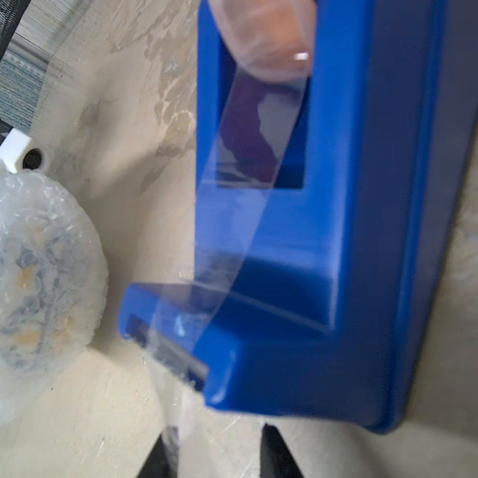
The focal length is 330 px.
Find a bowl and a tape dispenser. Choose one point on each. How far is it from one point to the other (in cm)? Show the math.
Bowl: pixel (40, 285), depth ≈ 17.6 cm
Tape dispenser: pixel (362, 223), depth ≈ 6.6 cm
Offset in the image plane ≈ 12.7 cm
Depth offset = 17.6 - 6.6 = 11.0 cm
Total distance = √(offset in the image plane² + depth offset²) = √(12.7² + 11.0²) = 16.8 cm
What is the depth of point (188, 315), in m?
0.064
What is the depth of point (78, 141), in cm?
39.8
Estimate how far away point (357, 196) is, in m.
0.064
